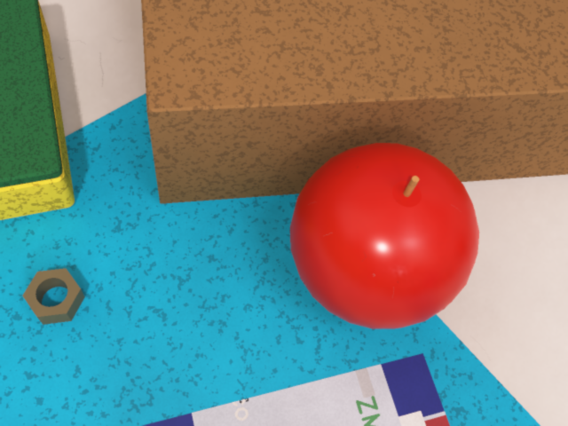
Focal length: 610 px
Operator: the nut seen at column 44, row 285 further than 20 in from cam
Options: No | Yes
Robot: No
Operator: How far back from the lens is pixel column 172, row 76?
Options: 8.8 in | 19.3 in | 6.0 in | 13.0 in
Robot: 8.8 in
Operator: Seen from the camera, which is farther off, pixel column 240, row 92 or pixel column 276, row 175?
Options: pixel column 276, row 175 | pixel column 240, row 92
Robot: pixel column 276, row 175
